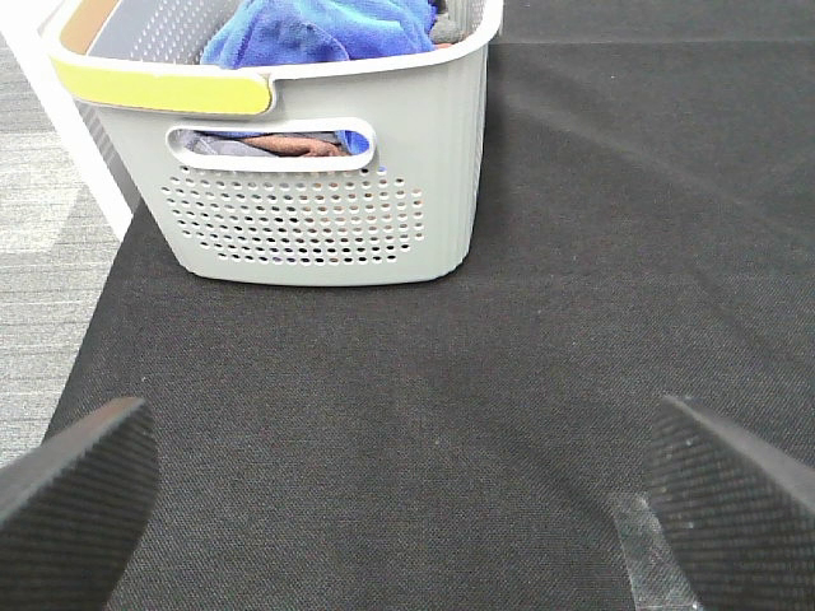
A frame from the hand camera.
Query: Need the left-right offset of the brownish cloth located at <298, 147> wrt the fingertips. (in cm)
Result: left 7.8 centimeters
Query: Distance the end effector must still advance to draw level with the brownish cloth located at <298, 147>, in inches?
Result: 15.6 inches
